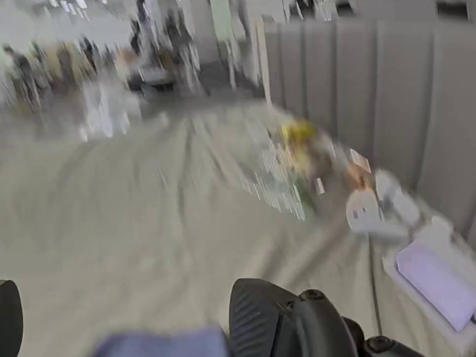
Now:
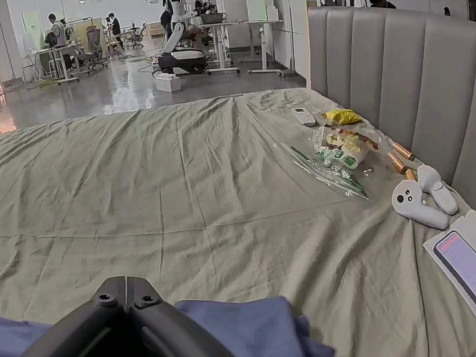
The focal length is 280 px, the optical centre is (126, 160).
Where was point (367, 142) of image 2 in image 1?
[320, 156]
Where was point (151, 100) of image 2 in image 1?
[125, 122]
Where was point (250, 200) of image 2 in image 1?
[193, 224]
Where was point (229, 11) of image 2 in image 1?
[197, 29]
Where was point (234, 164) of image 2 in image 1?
[181, 187]
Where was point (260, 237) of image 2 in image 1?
[200, 262]
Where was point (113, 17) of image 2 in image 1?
[85, 39]
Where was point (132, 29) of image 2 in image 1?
[105, 51]
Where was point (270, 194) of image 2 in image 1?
[215, 216]
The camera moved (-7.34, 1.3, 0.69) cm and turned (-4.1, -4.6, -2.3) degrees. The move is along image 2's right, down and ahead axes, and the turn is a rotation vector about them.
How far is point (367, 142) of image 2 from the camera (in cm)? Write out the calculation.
Same point in image 1: (320, 156)
Lens distortion: too large to triangulate
Depth by eye ≈ 47.1 cm
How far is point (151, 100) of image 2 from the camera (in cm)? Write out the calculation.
Same point in image 1: (125, 122)
Lens distortion: small
With the camera's turn undone = (125, 122) rotated by (4.1, 4.6, 2.3) degrees = (150, 102)
Shift in y = 102 − 100 = 2 px, too small to triangulate
Depth by eye ≈ 319.6 cm
